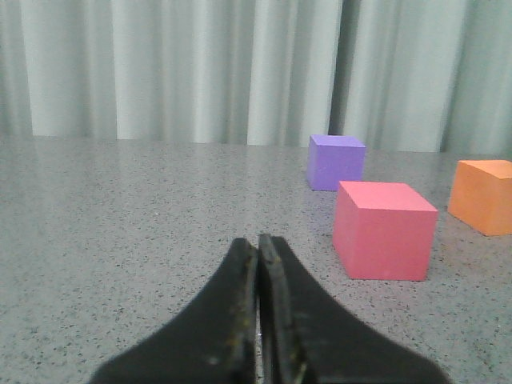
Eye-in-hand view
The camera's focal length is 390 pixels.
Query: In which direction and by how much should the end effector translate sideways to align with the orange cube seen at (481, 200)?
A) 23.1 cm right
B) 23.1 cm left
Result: A
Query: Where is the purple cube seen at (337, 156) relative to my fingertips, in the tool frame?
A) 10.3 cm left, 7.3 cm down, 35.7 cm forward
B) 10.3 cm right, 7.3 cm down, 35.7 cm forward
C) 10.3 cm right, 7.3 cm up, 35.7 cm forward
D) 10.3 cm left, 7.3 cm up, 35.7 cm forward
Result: B
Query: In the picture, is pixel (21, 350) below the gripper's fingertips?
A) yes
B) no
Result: A
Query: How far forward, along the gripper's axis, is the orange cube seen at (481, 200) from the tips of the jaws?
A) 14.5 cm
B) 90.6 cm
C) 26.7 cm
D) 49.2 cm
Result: C
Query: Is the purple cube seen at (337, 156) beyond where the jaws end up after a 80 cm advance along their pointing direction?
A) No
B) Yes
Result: A
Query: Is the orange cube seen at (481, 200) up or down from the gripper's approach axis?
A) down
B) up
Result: A
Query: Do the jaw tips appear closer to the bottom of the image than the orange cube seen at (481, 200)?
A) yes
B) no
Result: A
